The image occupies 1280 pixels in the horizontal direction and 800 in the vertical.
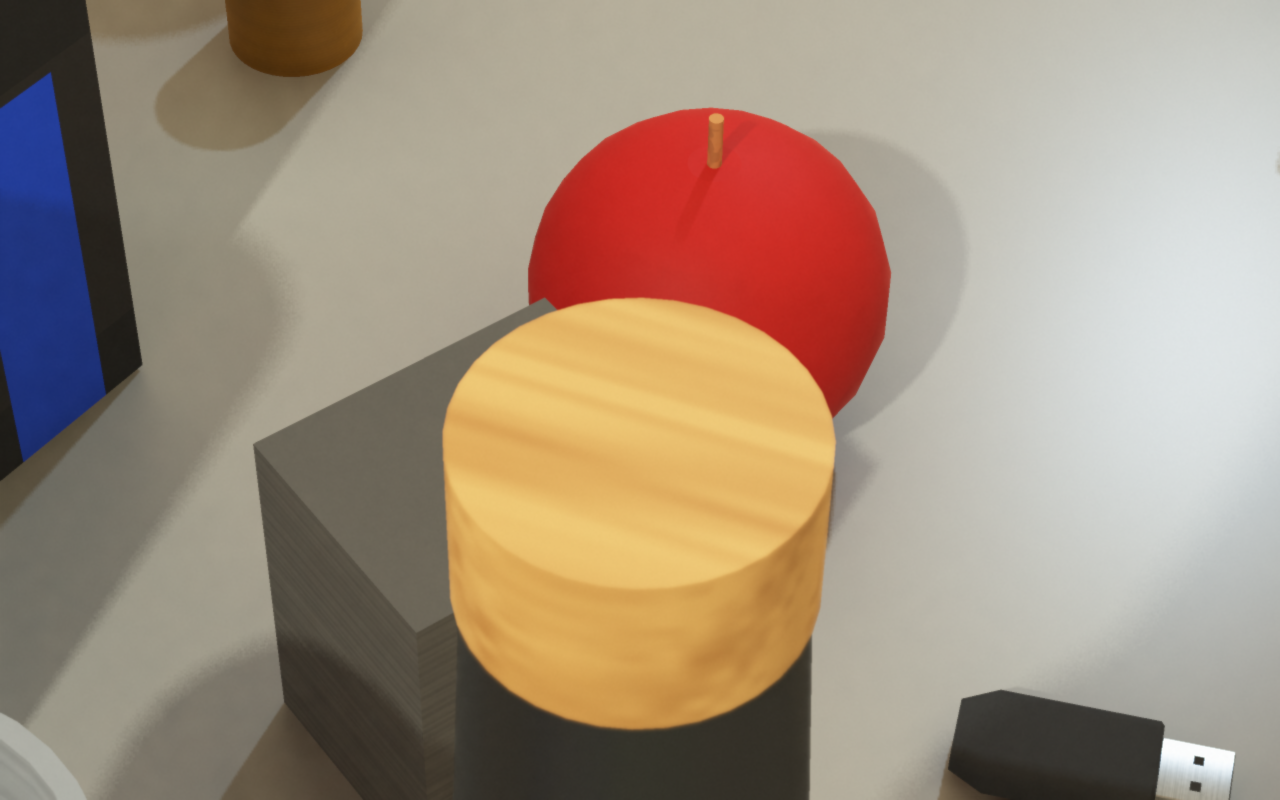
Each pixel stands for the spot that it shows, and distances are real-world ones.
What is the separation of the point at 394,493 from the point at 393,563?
14mm

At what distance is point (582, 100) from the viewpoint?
602mm

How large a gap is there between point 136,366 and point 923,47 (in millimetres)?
179

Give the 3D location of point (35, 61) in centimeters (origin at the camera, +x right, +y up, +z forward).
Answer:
(-9.8, 5.5, 48.2)

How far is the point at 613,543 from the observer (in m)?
0.219

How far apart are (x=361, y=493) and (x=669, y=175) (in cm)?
9.1

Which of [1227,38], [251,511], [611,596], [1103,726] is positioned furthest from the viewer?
[1227,38]

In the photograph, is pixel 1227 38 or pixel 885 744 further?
pixel 1227 38

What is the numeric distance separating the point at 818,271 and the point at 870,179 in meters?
0.093

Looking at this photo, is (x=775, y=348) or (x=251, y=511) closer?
(x=775, y=348)

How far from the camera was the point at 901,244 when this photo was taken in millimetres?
574

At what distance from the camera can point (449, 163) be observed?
58.8 centimetres

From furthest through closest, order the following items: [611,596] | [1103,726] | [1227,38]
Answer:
[1227,38] → [1103,726] → [611,596]

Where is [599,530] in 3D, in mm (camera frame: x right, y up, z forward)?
(-3, -10, 220)

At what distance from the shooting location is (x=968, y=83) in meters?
0.607

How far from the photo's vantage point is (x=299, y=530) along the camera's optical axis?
0.449 m

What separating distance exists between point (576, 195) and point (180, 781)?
0.119m

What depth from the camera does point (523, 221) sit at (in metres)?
0.577

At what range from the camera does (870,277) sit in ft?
1.665

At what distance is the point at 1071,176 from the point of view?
1.930 ft

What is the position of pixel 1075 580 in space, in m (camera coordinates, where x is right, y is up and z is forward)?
(0.076, -0.031, 0.517)

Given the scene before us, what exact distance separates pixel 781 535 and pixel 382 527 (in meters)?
0.224
